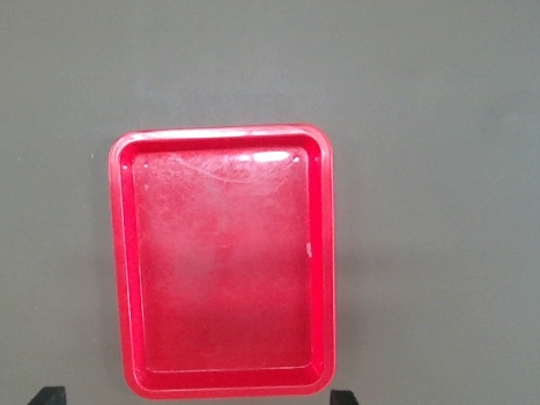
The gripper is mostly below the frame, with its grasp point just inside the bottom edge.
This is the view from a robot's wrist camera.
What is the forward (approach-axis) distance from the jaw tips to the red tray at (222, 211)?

0.408 m

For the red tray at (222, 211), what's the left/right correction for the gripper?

Right: 0.003 m

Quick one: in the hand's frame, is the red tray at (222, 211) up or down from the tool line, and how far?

Up: 0.045 m

